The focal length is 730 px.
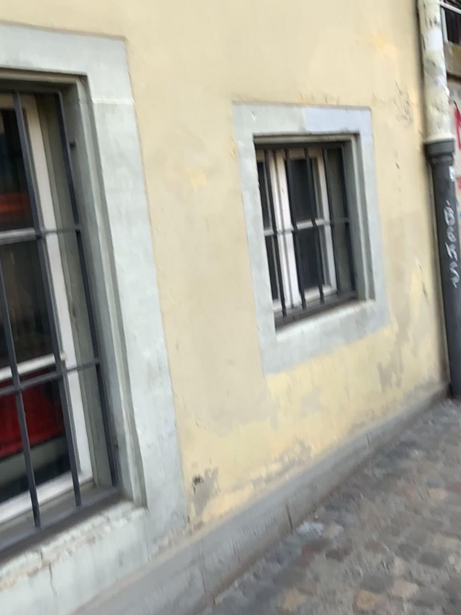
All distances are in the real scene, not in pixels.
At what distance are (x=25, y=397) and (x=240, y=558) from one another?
0.95 metres

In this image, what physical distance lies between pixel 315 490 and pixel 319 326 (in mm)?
676

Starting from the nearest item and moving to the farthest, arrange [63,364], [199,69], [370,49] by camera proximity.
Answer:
1. [63,364]
2. [199,69]
3. [370,49]

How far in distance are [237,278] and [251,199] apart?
330 millimetres

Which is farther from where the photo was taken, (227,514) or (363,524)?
(363,524)

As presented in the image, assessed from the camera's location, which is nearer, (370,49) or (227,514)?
(227,514)

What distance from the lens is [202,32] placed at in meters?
2.52

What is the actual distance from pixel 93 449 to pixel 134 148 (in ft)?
3.17

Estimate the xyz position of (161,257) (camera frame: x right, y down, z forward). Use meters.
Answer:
(-0.22, -0.16, 2.38)

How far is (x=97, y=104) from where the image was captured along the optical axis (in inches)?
85.2

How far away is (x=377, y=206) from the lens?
3482 millimetres

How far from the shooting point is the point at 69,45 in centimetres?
208

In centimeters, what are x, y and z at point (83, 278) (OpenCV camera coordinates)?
(-46, -9, 228)

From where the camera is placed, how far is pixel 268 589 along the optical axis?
255 centimetres

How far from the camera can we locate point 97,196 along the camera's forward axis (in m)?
2.19

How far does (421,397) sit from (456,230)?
92cm

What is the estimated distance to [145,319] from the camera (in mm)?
2330

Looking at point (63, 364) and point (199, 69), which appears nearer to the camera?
point (63, 364)

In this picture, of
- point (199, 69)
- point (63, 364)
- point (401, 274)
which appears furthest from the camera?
point (401, 274)

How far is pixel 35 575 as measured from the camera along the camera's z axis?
6.69 feet

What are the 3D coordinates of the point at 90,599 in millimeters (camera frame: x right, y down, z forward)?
(-403, 839, 2148)

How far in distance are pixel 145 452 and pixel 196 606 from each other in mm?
568

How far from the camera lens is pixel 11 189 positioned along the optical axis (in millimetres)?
2470
